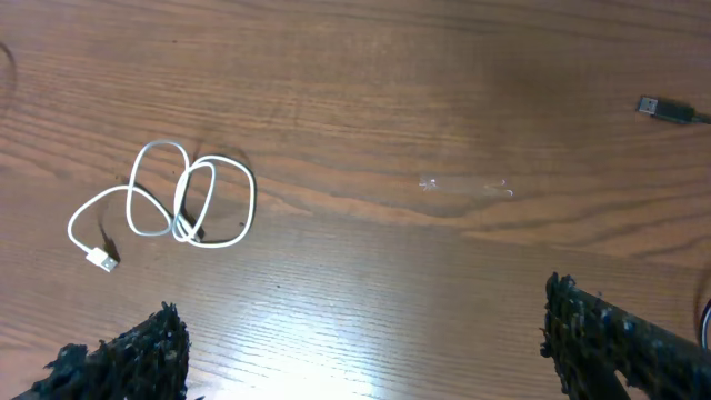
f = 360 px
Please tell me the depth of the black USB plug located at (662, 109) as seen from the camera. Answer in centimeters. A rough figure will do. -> 31 cm
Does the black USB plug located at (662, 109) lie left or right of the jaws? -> Right
